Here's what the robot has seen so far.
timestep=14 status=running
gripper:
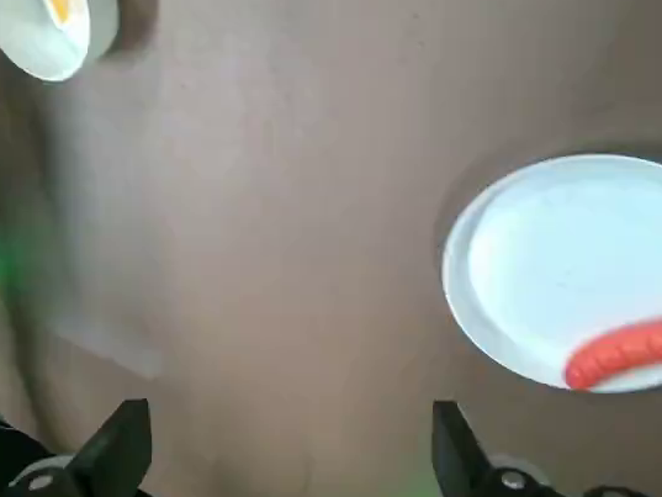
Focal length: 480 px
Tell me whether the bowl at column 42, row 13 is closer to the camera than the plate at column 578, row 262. Nope
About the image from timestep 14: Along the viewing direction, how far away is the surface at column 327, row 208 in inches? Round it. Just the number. 15
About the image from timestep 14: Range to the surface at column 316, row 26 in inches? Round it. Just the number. 13
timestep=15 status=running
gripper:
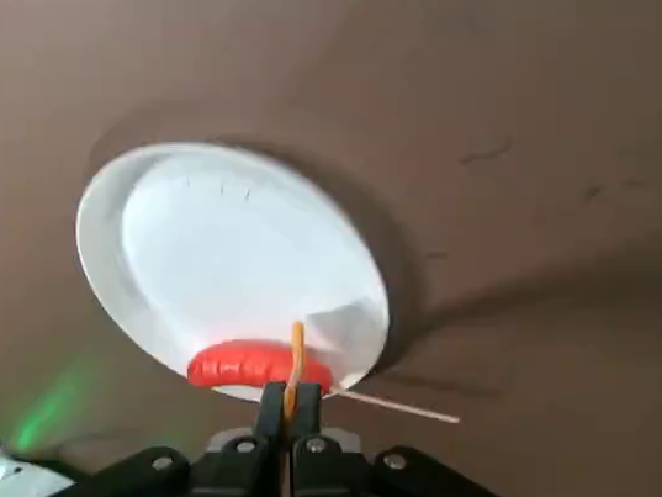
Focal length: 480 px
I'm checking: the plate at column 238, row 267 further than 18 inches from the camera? Nope
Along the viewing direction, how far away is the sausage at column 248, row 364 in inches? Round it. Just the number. 11
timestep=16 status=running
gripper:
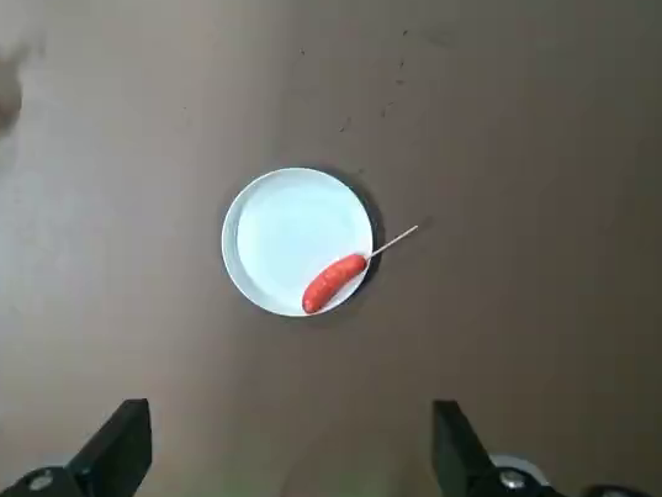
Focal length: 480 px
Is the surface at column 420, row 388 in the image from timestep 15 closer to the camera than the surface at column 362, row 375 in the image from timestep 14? Yep
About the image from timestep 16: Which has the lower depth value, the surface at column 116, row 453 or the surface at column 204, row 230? surface at column 116, row 453
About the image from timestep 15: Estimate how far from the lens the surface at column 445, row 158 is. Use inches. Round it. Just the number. 8
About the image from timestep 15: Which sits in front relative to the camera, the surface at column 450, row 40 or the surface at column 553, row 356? surface at column 450, row 40
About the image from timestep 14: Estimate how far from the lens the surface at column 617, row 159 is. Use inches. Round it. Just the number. 11
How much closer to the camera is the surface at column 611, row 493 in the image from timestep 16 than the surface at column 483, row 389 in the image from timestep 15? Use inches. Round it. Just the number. 8
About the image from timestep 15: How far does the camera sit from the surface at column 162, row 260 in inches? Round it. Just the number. 11
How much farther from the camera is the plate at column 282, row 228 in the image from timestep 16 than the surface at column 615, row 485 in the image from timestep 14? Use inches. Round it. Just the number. 7
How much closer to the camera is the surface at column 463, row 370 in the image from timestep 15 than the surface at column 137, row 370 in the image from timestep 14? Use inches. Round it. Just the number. 13
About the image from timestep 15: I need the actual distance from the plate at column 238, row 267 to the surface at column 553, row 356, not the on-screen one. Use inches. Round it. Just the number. 7
